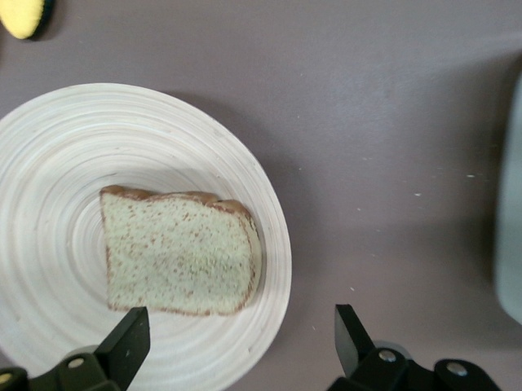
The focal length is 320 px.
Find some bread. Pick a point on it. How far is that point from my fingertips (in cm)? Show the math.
Where the fingertips would meet: at (242, 311), depth ≈ 16.4 cm
Bread: at (175, 253), depth ≈ 28.0 cm
Forward = object depth − fingertip depth = 28.0 − 16.4 = 11.6 cm
Right of the fingertips ≈ -6.7 cm
Down from the fingertips ≈ -0.9 cm
Total distance = √(forward² + right² + down²) = √(11.6² + (-6.7)² + (-0.9)²) = 13.4 cm
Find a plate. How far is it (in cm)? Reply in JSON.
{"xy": [49, 163], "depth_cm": 28.6}
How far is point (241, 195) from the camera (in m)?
0.264
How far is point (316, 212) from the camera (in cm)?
29.6
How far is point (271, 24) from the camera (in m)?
0.270
